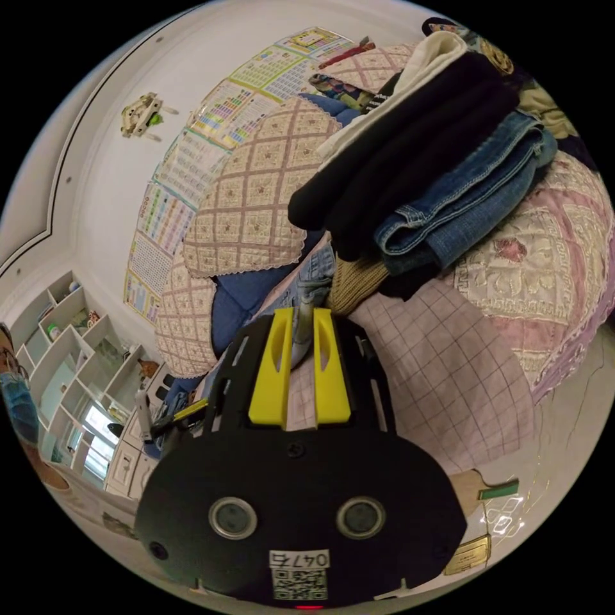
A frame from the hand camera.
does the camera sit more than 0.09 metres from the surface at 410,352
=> Yes
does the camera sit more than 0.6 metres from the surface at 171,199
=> Yes
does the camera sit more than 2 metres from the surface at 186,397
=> No
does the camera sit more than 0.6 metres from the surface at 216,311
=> Yes
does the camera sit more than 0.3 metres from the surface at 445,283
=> No
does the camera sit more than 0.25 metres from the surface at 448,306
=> No
